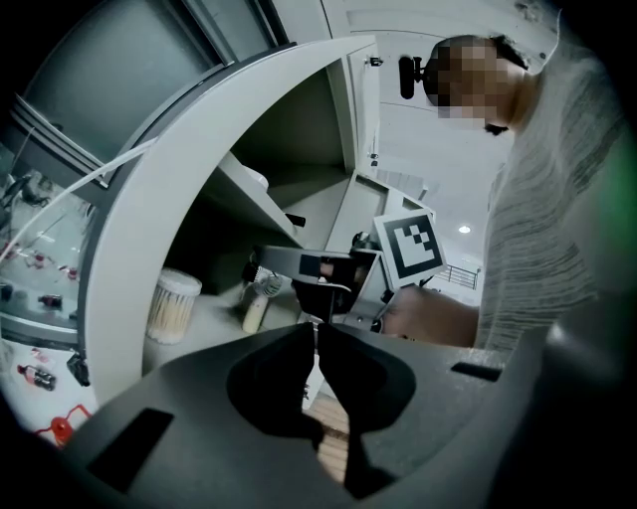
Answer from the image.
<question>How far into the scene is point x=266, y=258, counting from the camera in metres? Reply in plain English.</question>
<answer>Looks like 0.147 m.</answer>
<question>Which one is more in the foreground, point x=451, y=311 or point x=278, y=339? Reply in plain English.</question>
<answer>Closer: point x=278, y=339</answer>
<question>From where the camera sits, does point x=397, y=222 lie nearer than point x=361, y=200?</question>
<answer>yes</answer>
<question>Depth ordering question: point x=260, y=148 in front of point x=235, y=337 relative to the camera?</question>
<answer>no</answer>
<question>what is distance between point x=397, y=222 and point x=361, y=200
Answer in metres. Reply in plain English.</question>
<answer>It's about 0.246 m.</answer>
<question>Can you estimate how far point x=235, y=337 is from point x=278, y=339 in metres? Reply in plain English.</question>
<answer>0.193 m</answer>
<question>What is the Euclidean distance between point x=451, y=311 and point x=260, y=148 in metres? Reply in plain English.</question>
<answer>0.572 m</answer>
